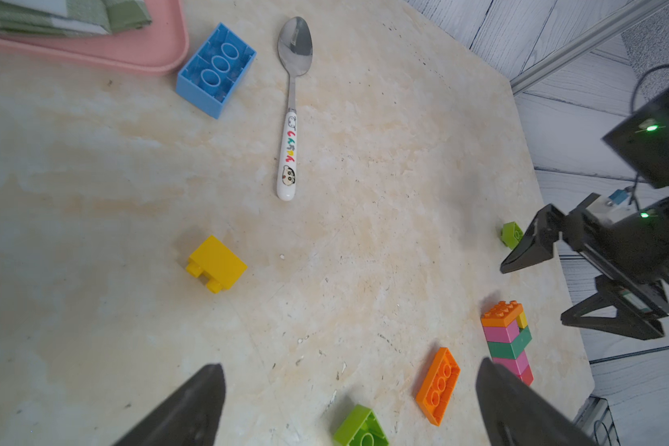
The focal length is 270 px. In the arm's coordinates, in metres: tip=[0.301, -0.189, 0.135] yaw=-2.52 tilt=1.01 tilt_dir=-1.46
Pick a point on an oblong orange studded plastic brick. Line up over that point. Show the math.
Oblong orange studded plastic brick: pixel (436, 389)
Where the gripper would land: (236, 351)
Offset right in the picture ≈ 0.200 m
Offset up in the picture ≈ -0.042 m
Picture right, in the arm's axes = (cos(yaw), sin(yaw)) = (cos(-2.52), sin(-2.52)) = (-0.813, -0.582)
Picture up, in the arm's axes = (-sin(yaw), cos(yaw)) = (0.582, -0.813)
Move = offset right × picture right + offset up × picture up = 0.200 × (-0.813, -0.582) + (-0.042) × (0.582, -0.813) = (-0.187, -0.082) m
Goal = tip + move = (0.301, -0.189) + (-0.187, -0.082) = (0.114, -0.271) m
Distance to move = √((-0.187)² + (-0.082)²) = 0.204 m
Already lined up (within 0.02 m)? 0.204 ≥ 0.02, so no
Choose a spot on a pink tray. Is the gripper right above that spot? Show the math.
Pink tray: pixel (149, 51)
Where the gripper would land: (236, 351)
Offset right in the picture ≈ -0.090 m
Offset up in the picture ≈ 0.191 m
Picture right, in the arm's axes = (cos(yaw), sin(yaw)) = (cos(-2.52), sin(-2.52)) = (-0.813, -0.582)
Picture up, in the arm's axes = (-sin(yaw), cos(yaw)) = (0.582, -0.813)
Move = offset right × picture right + offset up × picture up = -0.090 × (-0.813, -0.582) + 0.191 × (0.582, -0.813) = (0.184, -0.103) m
Goal = tip + move = (0.301, -0.189) + (0.184, -0.103) = (0.485, -0.292) m
Distance to move = √(0.184² + (-0.103)²) = 0.211 m
Lined up (within 0.02 m)? 0.211 ≥ 0.02, so no
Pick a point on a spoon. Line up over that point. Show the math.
Spoon: pixel (294, 44)
Where the gripper would land: (236, 351)
Offset right in the picture ≈ 0.015 m
Offset up in the picture ≈ 0.261 m
Picture right, in the arm's axes = (cos(yaw), sin(yaw)) = (cos(-2.52), sin(-2.52)) = (-0.813, -0.582)
Picture up, in the arm's axes = (-sin(yaw), cos(yaw)) = (0.582, -0.813)
Move = offset right × picture right + offset up × picture up = 0.015 × (-0.813, -0.582) + 0.261 × (0.582, -0.813) = (0.140, -0.221) m
Goal = tip + move = (0.301, -0.189) + (0.140, -0.221) = (0.441, -0.410) m
Distance to move = √(0.140² + (-0.221)²) = 0.262 m
Already lined up (within 0.02 m)? 0.262 ≥ 0.02, so no
